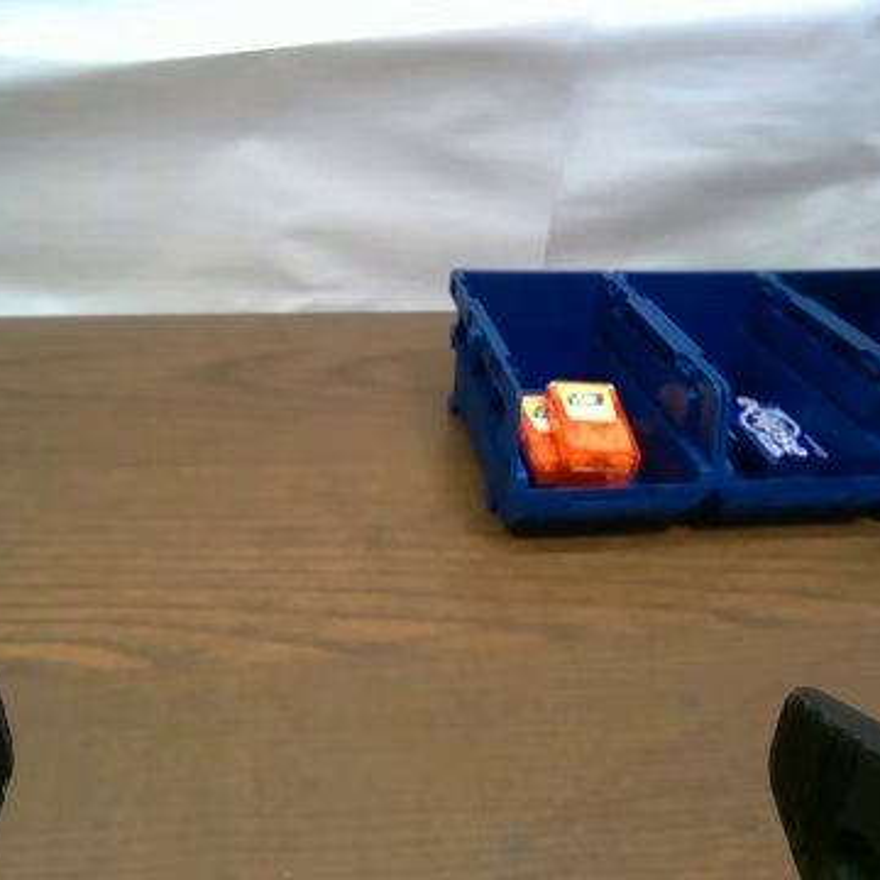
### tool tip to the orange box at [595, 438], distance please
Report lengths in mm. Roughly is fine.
roughly 311 millimetres

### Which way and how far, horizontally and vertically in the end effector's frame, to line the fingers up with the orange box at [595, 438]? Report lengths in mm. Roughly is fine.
89 millimetres to the right and 97 millimetres down

